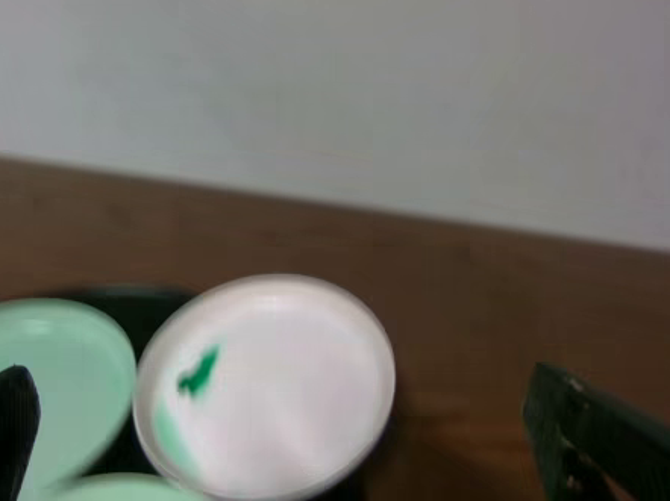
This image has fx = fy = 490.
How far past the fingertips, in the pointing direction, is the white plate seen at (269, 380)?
Approx. 21.6 centimetres.
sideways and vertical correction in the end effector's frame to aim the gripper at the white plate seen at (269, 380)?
0.3 centimetres left, 18.8 centimetres down.
